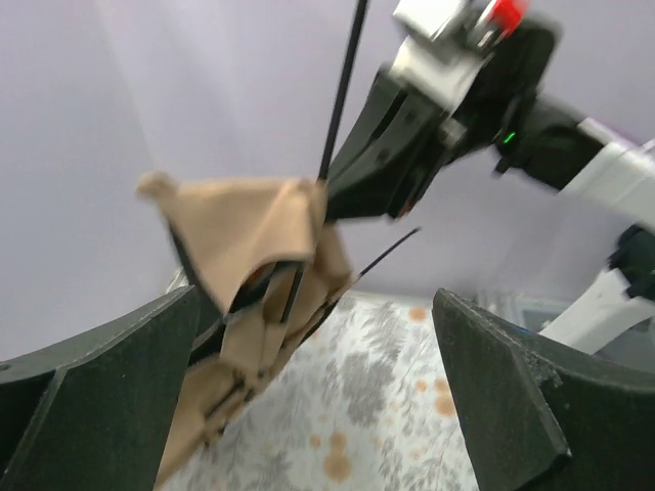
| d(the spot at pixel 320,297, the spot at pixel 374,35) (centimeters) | 45 |
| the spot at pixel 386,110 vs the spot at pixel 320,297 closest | spot at pixel 386,110 |
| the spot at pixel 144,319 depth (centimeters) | 11 |
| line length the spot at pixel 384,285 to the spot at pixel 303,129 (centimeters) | 42 |
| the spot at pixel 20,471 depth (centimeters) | 7 |
